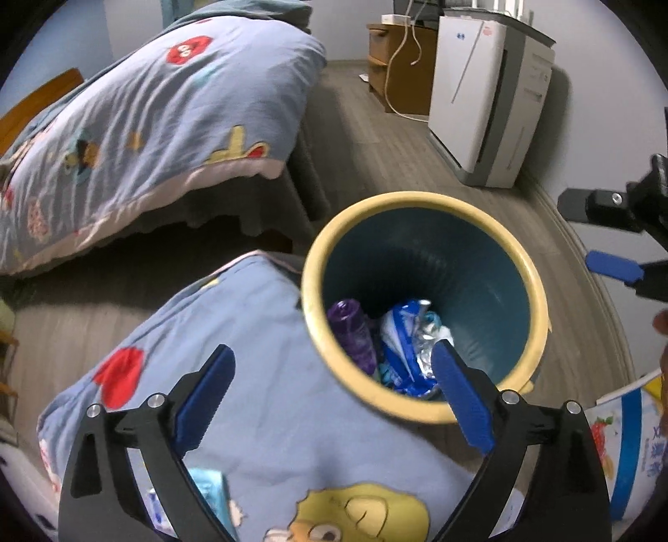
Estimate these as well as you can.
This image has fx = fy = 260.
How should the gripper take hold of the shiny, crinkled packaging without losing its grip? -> Pinch a folded part gently but firmly.
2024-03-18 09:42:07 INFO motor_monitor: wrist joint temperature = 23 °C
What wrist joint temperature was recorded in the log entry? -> 23 °C
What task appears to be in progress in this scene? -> Items of rubbish appear to be being placed into a bin in a bedroom.
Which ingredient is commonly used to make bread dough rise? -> Yeast
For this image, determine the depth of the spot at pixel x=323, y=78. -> Approximately 64.4 inches.
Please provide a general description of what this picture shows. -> The picture shows a bedroom with cartoon-patterned bedding, a round open container with a yellow rim, a white appliance by the wall, and dark gripper arms with blue pads in the foreground.
